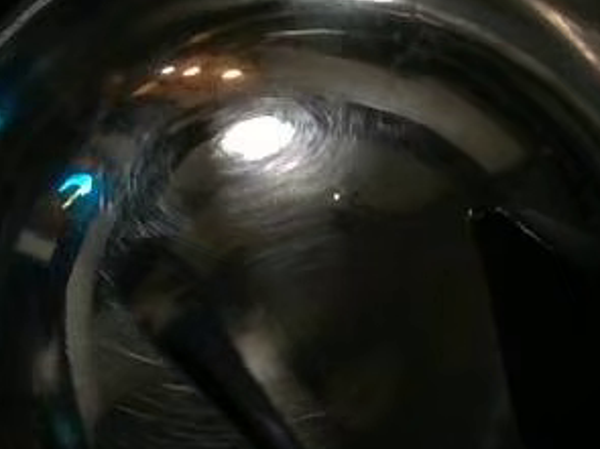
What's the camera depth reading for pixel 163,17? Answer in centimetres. Roughly 17.7cm
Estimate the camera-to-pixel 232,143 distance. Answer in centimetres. Roughly 18.1cm
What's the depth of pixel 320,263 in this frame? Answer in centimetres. Roughly 17.7cm
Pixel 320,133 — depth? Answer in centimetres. Roughly 18.2cm
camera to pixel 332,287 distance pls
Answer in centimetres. Roughly 17.5cm
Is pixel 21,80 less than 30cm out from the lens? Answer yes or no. Yes
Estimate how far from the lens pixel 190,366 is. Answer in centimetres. Roughly 17.1cm
